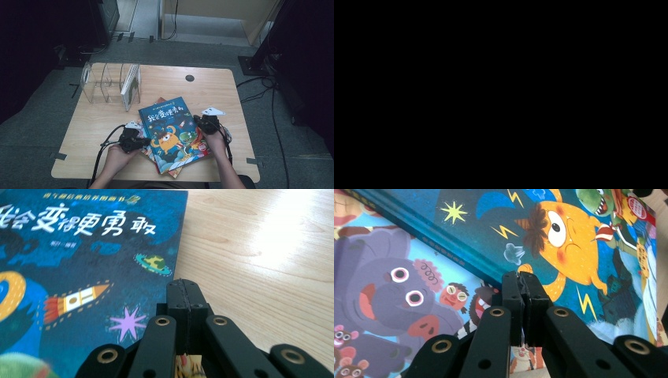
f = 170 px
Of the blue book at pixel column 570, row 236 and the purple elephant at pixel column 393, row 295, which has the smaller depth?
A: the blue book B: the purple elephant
B

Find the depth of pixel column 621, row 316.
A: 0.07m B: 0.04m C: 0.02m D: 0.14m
D

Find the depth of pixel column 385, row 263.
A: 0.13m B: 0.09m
B

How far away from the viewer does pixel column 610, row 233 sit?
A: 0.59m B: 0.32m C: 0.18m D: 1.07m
C

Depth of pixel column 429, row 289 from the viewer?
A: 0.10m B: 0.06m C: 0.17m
A

